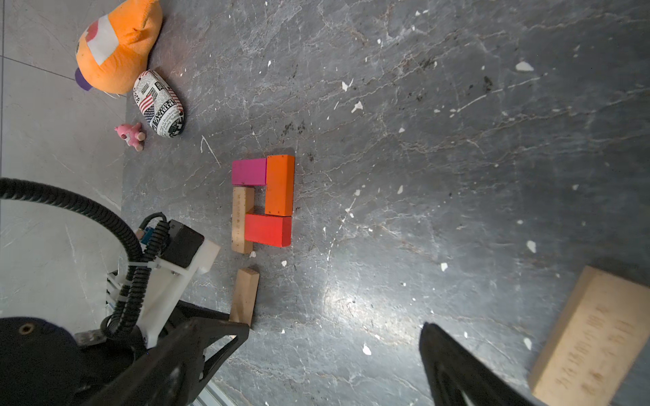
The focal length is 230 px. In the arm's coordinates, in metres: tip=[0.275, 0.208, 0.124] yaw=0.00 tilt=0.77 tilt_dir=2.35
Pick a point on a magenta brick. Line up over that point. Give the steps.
Magenta brick: pixel (249, 170)
Where the gripper would land: (392, 275)
Offset right in the image ≈ -0.157 m
Offset up in the image ≈ 0.096 m
Image right, in the arm's axes = (cos(yaw), sin(yaw)) = (cos(0.00), sin(0.00)) = (1.000, 0.000)
Image up, in the arm's axes = (-sin(yaw), cos(yaw)) = (0.000, 1.000)
Move = offset right × image right + offset up × image up = -0.157 × (1.000, 0.000) + 0.096 × (0.000, 1.000) = (-0.157, 0.096) m
Target = tip + move = (0.275, 0.208) + (-0.157, 0.096) = (0.118, 0.304) m
Distance to move = √((-0.157)² + 0.096²) = 0.184 m
Lined up already (within 0.02 m)? 0.184 ≥ 0.02, so no
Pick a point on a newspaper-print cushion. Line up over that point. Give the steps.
Newspaper-print cushion: pixel (156, 99)
Where the gripper would land: (392, 275)
Offset right in the image ≈ -0.371 m
Offset up in the image ≈ 0.227 m
Image right, in the arm's axes = (cos(yaw), sin(yaw)) = (cos(0.00), sin(0.00)) = (1.000, 0.000)
Image up, in the arm's axes = (-sin(yaw), cos(yaw)) = (0.000, 1.000)
Move = offset right × image right + offset up × image up = -0.371 × (1.000, 0.000) + 0.227 × (0.000, 1.000) = (-0.371, 0.227) m
Target = tip + move = (0.275, 0.208) + (-0.371, 0.227) = (-0.096, 0.435) m
Distance to move = √((-0.371)² + 0.227²) = 0.435 m
Lined up already (within 0.02 m)? 0.435 ≥ 0.02, so no
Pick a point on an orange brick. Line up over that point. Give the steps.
Orange brick: pixel (281, 164)
Where the gripper would land: (392, 275)
Offset right in the image ≈ -0.108 m
Offset up in the image ≈ 0.097 m
Image right, in the arm's axes = (cos(yaw), sin(yaw)) = (cos(0.00), sin(0.00)) = (1.000, 0.000)
Image up, in the arm's axes = (-sin(yaw), cos(yaw)) = (0.000, 1.000)
Move = offset right × image right + offset up × image up = -0.108 × (1.000, 0.000) + 0.097 × (0.000, 1.000) = (-0.108, 0.097) m
Target = tip + move = (0.275, 0.208) + (-0.108, 0.097) = (0.167, 0.305) m
Distance to move = √((-0.108)² + 0.097²) = 0.145 m
Lined up already (within 0.02 m)? 0.145 ≥ 0.02, so no
